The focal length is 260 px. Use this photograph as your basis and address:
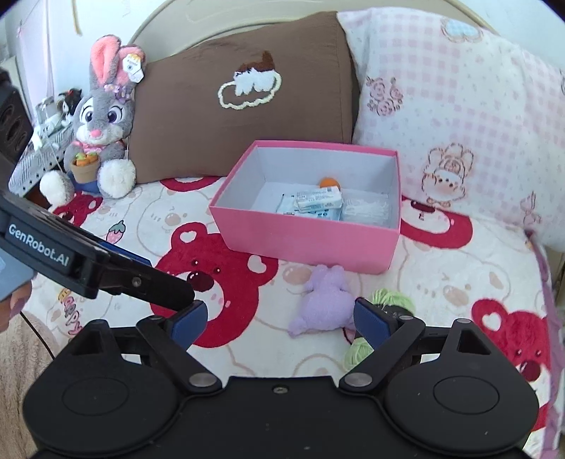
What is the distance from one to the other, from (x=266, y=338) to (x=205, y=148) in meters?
0.44

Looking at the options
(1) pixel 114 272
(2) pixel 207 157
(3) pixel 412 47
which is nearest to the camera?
(1) pixel 114 272

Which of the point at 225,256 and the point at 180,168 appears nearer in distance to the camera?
the point at 225,256

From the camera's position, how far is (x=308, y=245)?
1.282 ft

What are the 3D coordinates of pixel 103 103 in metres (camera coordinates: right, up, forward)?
(-0.477, 0.384, 0.520)

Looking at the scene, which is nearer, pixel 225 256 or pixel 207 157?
pixel 225 256

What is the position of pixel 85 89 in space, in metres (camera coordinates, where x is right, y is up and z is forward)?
(-1.090, 0.871, 0.979)

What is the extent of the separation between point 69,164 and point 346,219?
735 millimetres

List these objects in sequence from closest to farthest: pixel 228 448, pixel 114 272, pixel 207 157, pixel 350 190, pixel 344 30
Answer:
1. pixel 228 448
2. pixel 114 272
3. pixel 344 30
4. pixel 350 190
5. pixel 207 157

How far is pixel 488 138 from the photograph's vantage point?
33.2 cm

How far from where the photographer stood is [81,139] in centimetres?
54.7

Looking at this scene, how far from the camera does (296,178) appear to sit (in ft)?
1.81

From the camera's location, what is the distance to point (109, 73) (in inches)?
19.76

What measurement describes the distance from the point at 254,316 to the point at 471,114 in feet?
1.66

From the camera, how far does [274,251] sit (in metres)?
0.43

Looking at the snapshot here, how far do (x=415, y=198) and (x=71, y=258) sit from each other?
0.54m

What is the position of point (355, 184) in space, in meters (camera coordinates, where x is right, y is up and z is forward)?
(0.155, 0.123, 0.513)

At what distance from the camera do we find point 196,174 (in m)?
0.63

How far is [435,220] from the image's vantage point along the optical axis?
0.44 m

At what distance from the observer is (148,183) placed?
0.67 metres

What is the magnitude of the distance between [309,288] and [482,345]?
321mm

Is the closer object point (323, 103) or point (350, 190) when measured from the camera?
point (323, 103)

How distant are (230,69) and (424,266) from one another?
21.38 inches
